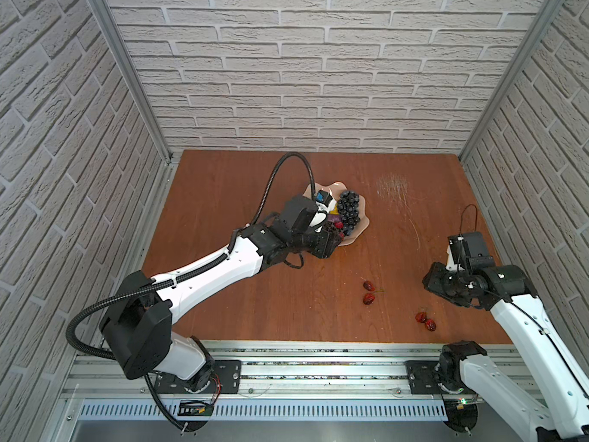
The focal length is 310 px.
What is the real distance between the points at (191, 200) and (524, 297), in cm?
97.2
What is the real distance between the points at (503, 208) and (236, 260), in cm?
94.5
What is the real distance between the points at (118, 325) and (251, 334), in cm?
44.4
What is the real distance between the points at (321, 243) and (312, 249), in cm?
2.7
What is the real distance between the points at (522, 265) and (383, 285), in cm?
44.0
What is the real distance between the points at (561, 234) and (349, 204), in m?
0.558
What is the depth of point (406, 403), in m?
0.732
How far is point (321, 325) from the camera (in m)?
0.834
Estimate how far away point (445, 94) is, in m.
1.084
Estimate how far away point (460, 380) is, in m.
0.654
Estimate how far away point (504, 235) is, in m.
1.045
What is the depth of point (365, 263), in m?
0.965
